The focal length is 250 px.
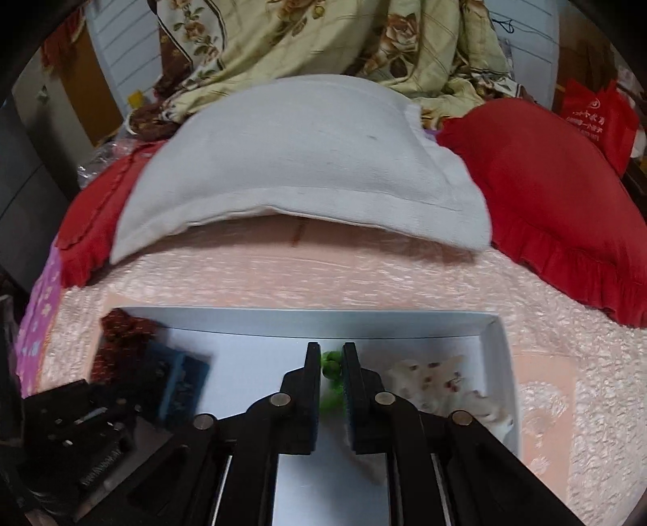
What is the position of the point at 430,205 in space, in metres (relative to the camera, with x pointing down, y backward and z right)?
(-0.054, -0.147, 0.068)

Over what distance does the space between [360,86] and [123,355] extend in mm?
351

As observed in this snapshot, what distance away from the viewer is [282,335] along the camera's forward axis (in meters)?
0.173

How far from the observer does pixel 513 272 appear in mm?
174

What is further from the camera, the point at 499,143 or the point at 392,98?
the point at 392,98

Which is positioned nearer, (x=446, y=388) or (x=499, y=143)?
(x=446, y=388)

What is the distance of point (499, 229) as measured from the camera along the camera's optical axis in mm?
187

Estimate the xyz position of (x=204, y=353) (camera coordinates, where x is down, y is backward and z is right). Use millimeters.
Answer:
(53, -179, -97)

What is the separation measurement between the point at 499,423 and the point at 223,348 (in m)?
0.192

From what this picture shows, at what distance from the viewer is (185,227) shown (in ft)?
0.637

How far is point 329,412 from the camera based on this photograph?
0.471 feet

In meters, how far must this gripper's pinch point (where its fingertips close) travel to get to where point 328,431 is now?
0.054

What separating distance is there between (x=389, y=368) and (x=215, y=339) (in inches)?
5.24

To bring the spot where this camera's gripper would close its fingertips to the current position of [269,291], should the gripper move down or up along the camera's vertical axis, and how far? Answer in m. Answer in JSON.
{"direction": "up", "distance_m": 0.034}

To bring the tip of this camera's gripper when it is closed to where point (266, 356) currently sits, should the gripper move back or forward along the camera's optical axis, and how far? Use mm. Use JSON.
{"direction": "forward", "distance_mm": 41}

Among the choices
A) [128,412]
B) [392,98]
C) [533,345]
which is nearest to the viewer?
[128,412]

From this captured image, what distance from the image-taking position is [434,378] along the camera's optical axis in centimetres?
11.2

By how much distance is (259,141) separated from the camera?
0.165 metres

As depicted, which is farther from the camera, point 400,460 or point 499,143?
point 499,143

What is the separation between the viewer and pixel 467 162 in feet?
0.728

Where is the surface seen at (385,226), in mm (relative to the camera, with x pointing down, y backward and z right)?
(-39, -154, 38)

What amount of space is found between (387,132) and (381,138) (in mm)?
11

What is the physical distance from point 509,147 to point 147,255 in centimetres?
44.1

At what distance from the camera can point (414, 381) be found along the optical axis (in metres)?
0.116

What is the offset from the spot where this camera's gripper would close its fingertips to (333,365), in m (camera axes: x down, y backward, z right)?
(0.009, -0.013, 0.003)

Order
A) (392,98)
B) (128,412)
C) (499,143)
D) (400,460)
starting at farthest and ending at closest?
1. (392,98)
2. (499,143)
3. (128,412)
4. (400,460)

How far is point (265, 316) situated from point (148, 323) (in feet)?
0.383
